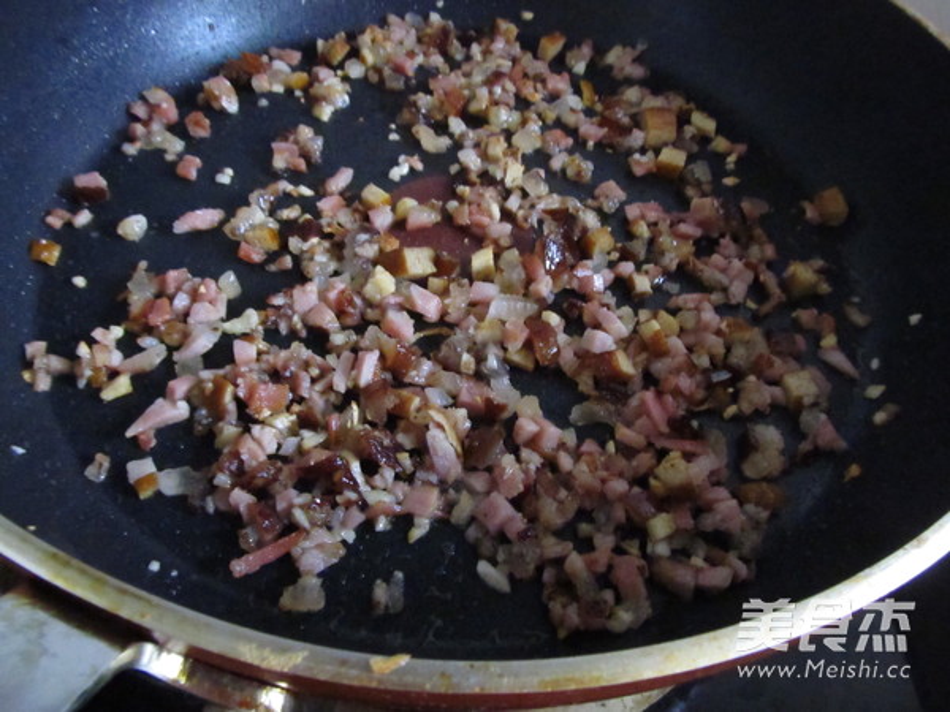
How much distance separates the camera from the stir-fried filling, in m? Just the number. 0.340
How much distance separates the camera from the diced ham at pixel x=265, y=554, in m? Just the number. 0.298
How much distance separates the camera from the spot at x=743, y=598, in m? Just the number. 0.302
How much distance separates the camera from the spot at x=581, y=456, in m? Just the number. 0.317
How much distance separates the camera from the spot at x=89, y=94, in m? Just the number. 0.380
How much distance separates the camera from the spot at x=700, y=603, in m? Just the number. 0.301
